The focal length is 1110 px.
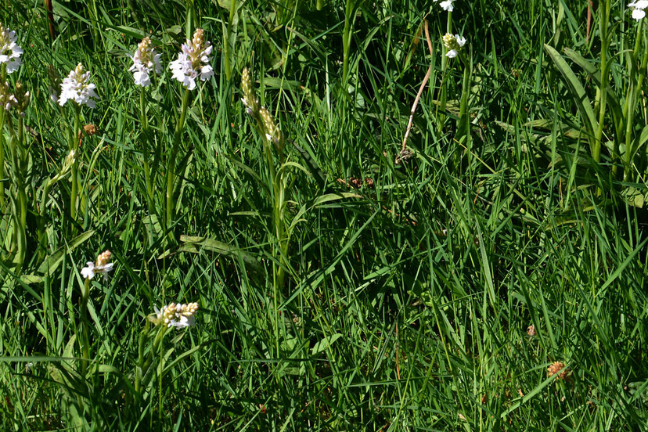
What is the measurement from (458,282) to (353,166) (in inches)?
16.4

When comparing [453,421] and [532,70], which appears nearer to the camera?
[453,421]

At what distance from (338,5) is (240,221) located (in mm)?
784

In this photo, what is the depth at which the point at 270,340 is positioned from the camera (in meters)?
2.28

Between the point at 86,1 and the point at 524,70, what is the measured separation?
1.19m

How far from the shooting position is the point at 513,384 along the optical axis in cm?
226

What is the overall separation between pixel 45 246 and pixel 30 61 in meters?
0.71

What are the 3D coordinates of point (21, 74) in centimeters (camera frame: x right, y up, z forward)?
(-78, 36, 278)

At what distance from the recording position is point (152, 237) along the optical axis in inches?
95.2

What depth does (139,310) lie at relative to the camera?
7.32 feet

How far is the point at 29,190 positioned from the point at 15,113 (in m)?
0.26

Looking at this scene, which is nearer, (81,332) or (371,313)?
(81,332)

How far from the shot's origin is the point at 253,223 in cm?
252

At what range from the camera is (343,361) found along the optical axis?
2312 millimetres

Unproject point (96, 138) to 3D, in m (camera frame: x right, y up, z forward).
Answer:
(-0.55, 0.19, 2.65)

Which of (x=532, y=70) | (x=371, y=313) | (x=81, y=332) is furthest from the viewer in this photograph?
(x=532, y=70)

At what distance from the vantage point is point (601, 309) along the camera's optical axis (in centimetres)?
230

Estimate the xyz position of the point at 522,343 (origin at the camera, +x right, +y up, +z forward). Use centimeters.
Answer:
(40, -25, 230)

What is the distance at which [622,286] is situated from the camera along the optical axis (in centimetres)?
235

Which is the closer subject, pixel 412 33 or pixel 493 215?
pixel 493 215

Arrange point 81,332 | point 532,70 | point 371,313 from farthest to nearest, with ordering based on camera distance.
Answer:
point 532,70 → point 371,313 → point 81,332

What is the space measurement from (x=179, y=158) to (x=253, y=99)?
0.44 m

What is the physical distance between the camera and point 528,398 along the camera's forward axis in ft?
7.08
